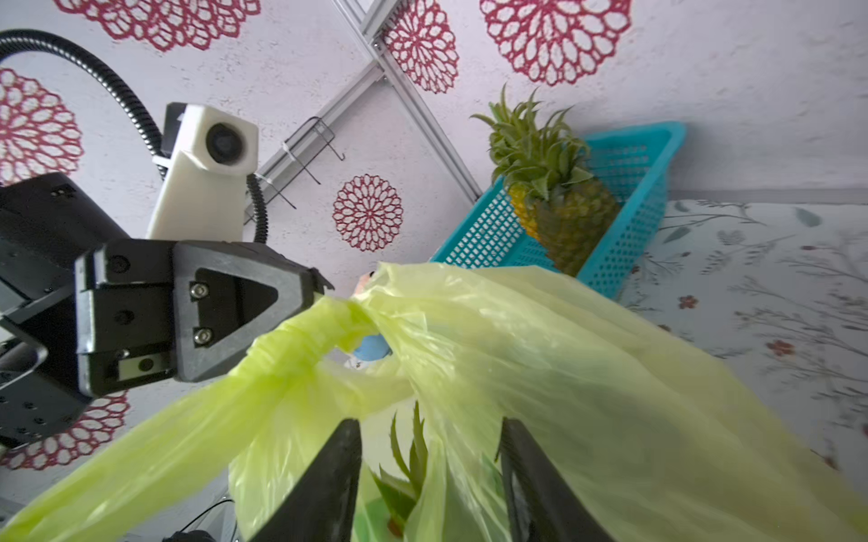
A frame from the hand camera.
The teal perforated plastic basket located at (x=629, y=220) is the destination. Which way should the yellow-green plastic bag located at (x=301, y=338) be pushed: left or right?
Answer: right
If the gripper picked up the teal perforated plastic basket located at (x=629, y=220), would it bring it closer to the camera or farther from the camera to place it at the yellow-green plastic bag located at (x=301, y=338)?
Answer: closer
Relative to the photo, should the yellow-green plastic bag located at (x=301, y=338) be pushed down or up so it arrives at the teal perforated plastic basket located at (x=629, y=220)?
Answer: up
